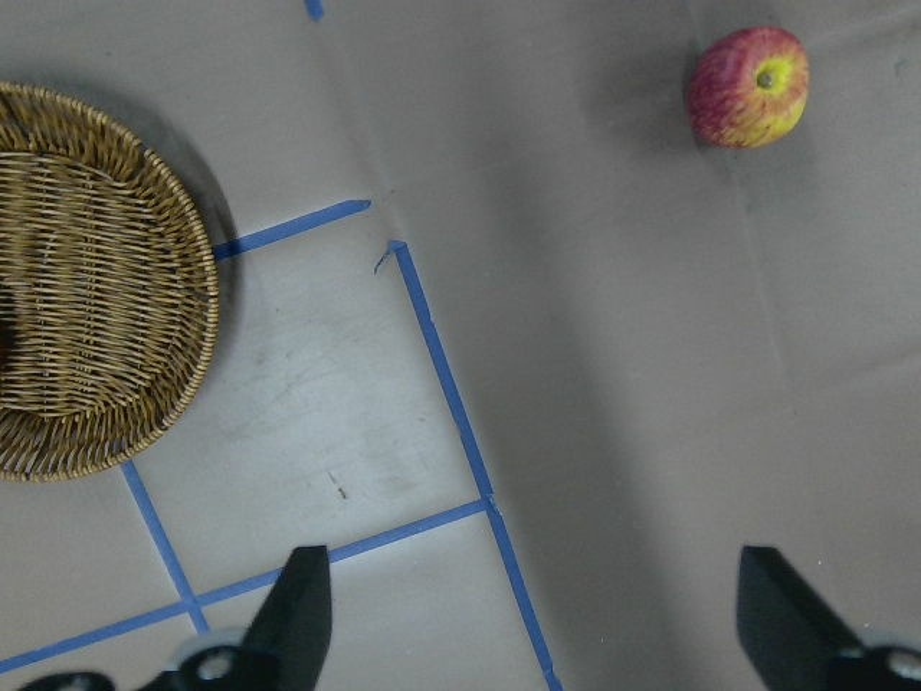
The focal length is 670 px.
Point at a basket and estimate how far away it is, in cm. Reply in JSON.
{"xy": [107, 259], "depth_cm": 43.8}
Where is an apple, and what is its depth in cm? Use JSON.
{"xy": [750, 79], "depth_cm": 38.8}
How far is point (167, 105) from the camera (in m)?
0.425
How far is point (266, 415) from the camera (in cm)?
47.1
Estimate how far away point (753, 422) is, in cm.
49.7
